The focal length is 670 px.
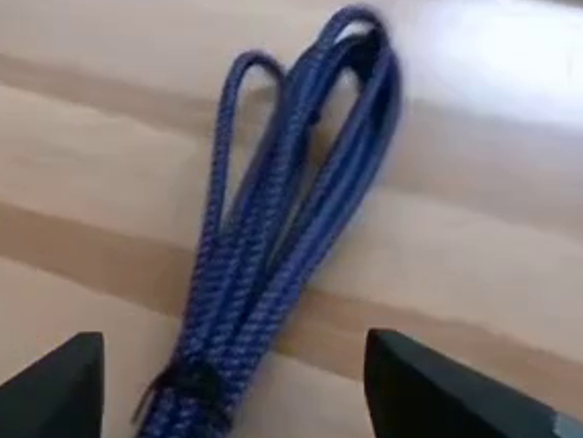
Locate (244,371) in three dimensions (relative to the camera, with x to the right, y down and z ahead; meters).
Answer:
(-0.009, 0.028, 0.120)

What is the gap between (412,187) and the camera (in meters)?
0.153

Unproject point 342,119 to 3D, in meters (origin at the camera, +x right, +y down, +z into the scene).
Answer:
(0.011, -0.023, 0.162)

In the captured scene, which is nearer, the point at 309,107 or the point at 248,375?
the point at 248,375

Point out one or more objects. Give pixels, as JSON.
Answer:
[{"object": "purple cable", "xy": [260, 232]}]

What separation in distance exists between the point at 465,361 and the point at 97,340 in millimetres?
71

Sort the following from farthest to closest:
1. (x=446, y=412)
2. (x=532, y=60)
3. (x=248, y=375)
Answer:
(x=532, y=60) → (x=248, y=375) → (x=446, y=412)

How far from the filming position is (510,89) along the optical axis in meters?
0.171

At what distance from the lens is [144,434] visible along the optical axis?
11.1 centimetres

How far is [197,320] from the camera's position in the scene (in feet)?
0.403

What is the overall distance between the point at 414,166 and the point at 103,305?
7.6 cm

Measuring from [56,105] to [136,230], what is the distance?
0.141 feet

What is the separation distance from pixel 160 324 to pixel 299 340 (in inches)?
1.08

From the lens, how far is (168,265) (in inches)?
5.41

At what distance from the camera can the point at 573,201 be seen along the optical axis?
15.4cm

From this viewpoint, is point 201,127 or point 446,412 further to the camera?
point 201,127

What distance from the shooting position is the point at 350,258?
14.1 centimetres

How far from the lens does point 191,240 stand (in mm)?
141
